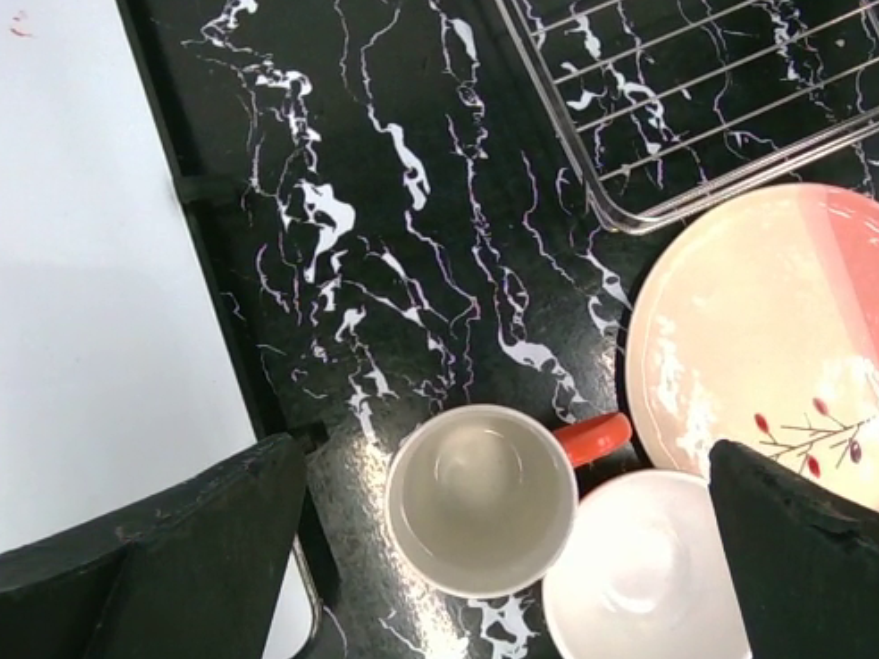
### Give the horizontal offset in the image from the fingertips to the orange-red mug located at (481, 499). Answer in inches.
0.6 in to the left

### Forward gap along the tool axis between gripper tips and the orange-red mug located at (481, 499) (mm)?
76 mm

